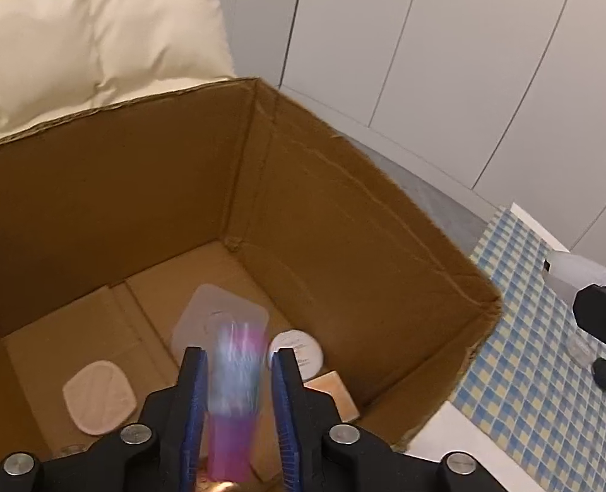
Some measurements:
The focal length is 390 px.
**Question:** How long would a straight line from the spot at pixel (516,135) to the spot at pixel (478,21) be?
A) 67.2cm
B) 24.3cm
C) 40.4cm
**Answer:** C) 40.4cm

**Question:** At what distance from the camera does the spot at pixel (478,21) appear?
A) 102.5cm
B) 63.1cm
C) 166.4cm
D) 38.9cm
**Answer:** A) 102.5cm

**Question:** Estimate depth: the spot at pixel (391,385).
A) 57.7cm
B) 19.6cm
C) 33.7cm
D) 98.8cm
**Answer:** C) 33.7cm

